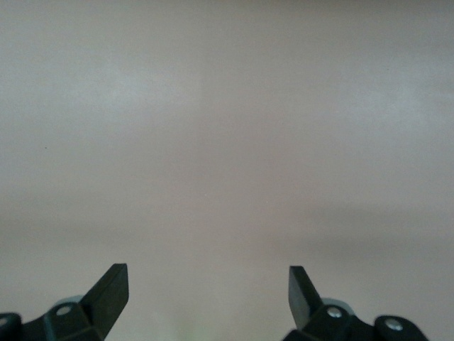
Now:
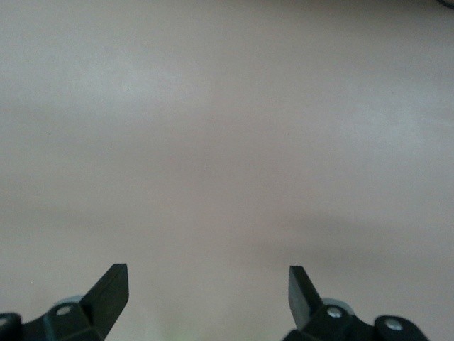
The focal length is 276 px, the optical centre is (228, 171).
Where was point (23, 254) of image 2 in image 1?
[33, 268]
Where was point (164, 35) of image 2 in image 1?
[147, 37]
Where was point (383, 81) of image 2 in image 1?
[376, 58]
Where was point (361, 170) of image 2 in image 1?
[362, 153]
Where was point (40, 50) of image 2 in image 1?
[29, 67]
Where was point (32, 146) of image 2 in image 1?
[32, 161]
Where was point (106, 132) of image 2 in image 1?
[101, 140]
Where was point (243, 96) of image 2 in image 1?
[233, 89]
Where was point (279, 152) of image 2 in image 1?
[275, 143]
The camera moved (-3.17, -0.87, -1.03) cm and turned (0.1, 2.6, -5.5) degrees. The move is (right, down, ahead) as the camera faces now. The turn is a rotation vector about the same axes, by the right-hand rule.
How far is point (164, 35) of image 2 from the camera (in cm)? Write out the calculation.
Match in image 1: (147, 37)
Lens distortion: small
With the camera's turn undone = (147, 37) rotated by (-0.1, -2.6, 5.5) degrees = (147, 28)
Disparity in x = 147 - 164 = -17 px
Pixels from centre = 147 - 228 = -81 px
Depth = (focal length × move right - pixels from centre × move ahead) / disparity = (276 × (-3.17) - (-81) × (-1.03)) / (-17) = (-874.92 - 83.43) / (-17) = -958.35 / (-17) = 56.4 cm
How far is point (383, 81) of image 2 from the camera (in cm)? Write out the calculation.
Match in image 1: (376, 58)
Lens distortion: small
With the camera's turn undone = (376, 58) rotated by (-0.1, -2.6, 5.5) degrees = (370, 75)
Disparity in x = 370 - 383 = -13 px
Pixels from centre = 370 - 228 = 142 px
Depth = (focal length × move right - pixels from centre × move ahead) / disparity = (276 × (-3.17) - 142 × (-1.03)) / (-13) = (-874.92 - (-146.26)) / (-13) = -728.66 / (-13) = 56.1 cm
